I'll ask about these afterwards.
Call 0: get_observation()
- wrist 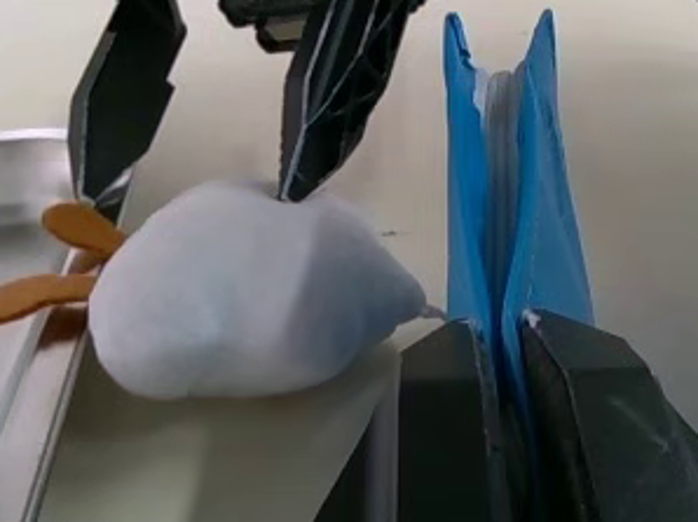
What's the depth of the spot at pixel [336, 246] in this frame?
~215 mm.
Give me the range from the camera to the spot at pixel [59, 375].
~224 mm.
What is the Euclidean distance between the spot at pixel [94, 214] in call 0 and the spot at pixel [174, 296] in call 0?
~61 mm.
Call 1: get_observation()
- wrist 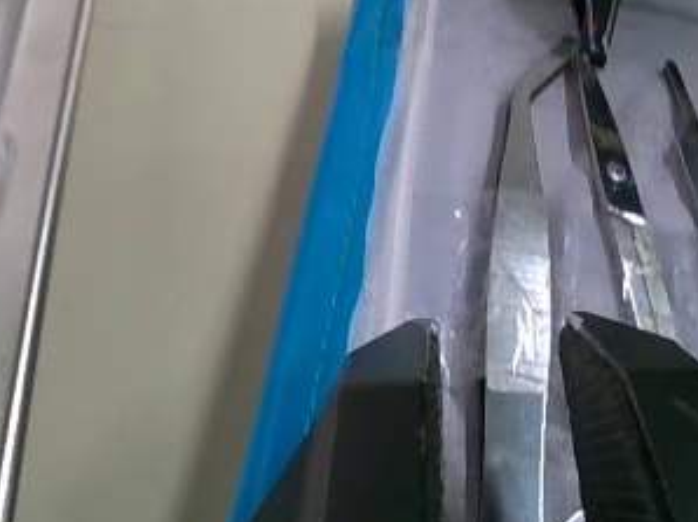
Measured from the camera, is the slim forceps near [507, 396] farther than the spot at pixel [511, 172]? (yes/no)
No.
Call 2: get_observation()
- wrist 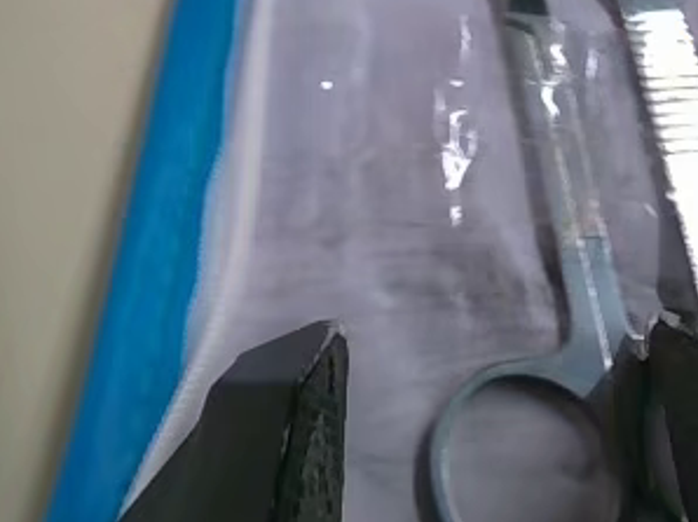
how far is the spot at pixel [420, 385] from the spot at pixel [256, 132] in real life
~40 mm.
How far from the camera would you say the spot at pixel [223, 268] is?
~114 mm.
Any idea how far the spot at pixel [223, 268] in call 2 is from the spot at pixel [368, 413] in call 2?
~25 mm.
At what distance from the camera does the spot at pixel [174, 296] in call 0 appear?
~211 mm.
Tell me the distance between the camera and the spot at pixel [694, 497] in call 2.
~86 mm.
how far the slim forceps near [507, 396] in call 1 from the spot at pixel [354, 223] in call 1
~38 mm.
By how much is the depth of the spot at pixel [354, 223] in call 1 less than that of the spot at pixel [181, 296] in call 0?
67 mm.
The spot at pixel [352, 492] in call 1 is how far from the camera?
~68 mm.
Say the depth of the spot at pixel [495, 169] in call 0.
~132 mm.
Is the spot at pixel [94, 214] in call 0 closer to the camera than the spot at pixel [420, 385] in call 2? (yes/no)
No.
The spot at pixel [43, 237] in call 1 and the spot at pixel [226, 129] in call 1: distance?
~50 mm.
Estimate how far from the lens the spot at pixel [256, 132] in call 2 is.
~122 mm.
